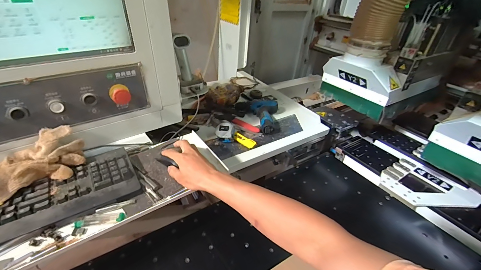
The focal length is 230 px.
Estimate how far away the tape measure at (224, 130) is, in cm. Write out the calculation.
Edges: (224, 120), (224, 142)
Real span: about 8.0 cm
Span in pixels = 142 - 120 = 22 px
Distance from the camera = focal length * real span / span in pixels = 230 * 8.0 / 22 = 83.6 cm
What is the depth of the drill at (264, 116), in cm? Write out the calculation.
Edges: (234, 108), (278, 108)
Real span: about 18.3 cm
Span in pixels = 278 - 234 = 44 px
Distance from the camera = focal length * real span / span in pixels = 230 * 18.3 / 44 = 95.7 cm
